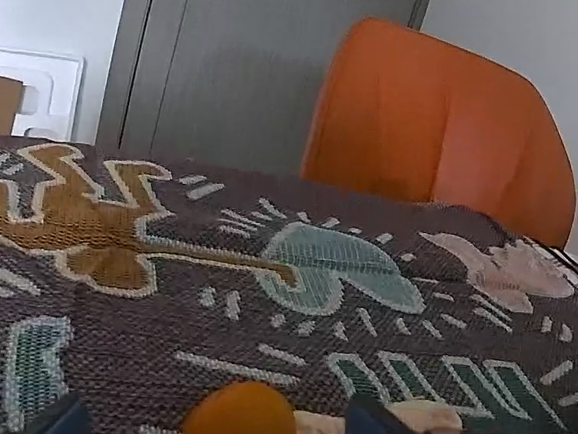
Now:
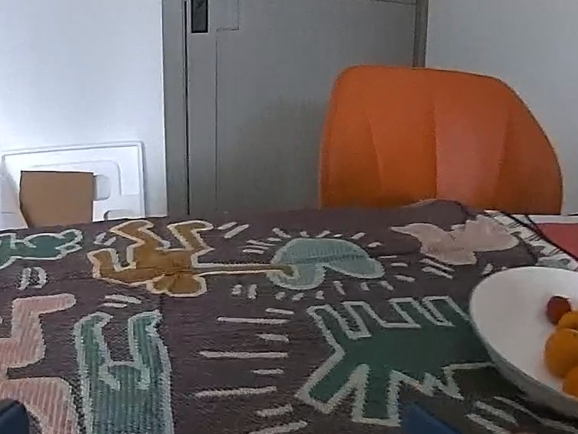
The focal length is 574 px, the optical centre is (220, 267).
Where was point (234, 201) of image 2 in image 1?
[171, 148]
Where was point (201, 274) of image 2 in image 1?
[150, 255]
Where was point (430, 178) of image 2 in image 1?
[431, 170]
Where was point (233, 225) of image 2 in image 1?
[201, 180]
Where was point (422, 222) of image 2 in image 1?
[453, 234]
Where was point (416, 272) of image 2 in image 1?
[467, 313]
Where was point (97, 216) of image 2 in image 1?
[16, 131]
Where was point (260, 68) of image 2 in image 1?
[236, 7]
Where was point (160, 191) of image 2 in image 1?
[92, 118]
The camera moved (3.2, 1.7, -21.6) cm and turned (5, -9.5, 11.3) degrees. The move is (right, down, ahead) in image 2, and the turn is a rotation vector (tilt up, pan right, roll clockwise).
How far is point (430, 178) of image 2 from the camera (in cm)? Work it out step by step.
Same point in image 1: (431, 170)
Lens distortion: too large to triangulate
Depth by eye ≈ 94.5 cm
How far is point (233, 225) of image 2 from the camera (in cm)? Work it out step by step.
Same point in image 1: (201, 180)
Lens distortion: small
With the camera's turn undone = (201, 180) rotated by (-5, 9.5, -11.3) degrees = (284, 226)
Shift in x = 284 - 233 = 51 px
Pixels from centre = 284 - 220 = 64 px
Depth = (focal length · move right - pixels from centre · move ahead) / shift = (574 · 3.2 - 64 · (-21.6)) / 51 = (1836.8 - (-1382.4)) / 51 = 3219.2 / 51 = 63.1 cm
